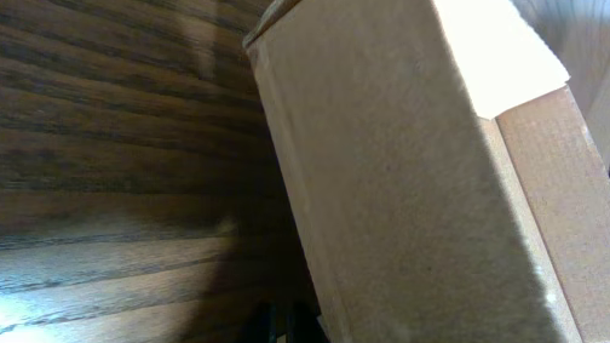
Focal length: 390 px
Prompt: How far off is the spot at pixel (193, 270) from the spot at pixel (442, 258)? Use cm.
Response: 7.6 cm

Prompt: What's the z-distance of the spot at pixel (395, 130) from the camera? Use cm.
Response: 6.7 cm

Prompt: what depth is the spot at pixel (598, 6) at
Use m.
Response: 0.471 m

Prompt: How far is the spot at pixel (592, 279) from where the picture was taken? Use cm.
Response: 20.5 cm

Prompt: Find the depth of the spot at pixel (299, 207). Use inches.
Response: 3.2 in

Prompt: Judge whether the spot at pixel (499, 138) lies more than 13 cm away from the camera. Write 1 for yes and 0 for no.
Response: 1

